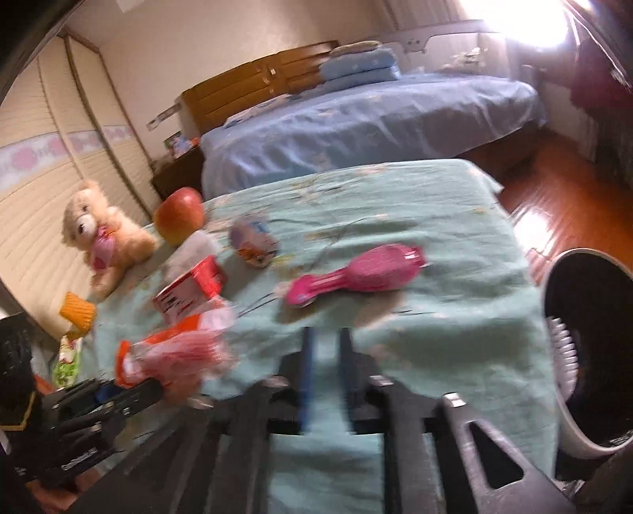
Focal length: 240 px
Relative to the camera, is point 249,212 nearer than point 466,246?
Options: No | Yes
No
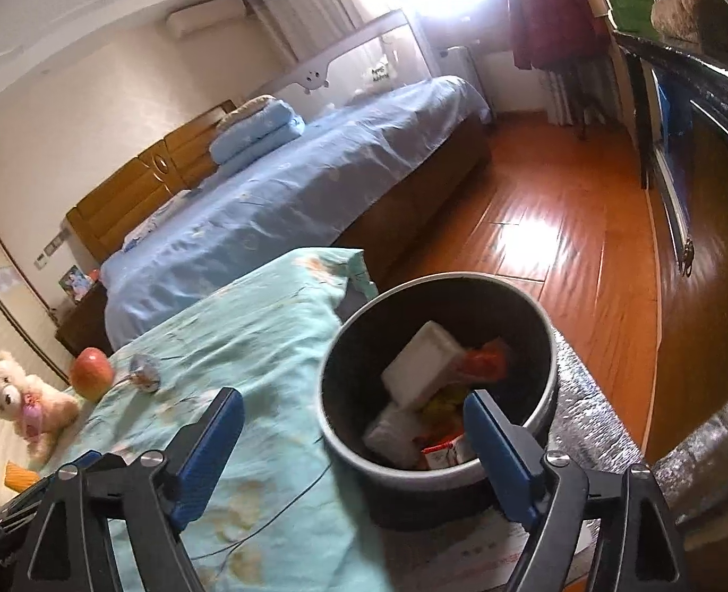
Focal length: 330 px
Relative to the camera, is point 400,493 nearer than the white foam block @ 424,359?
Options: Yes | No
Yes
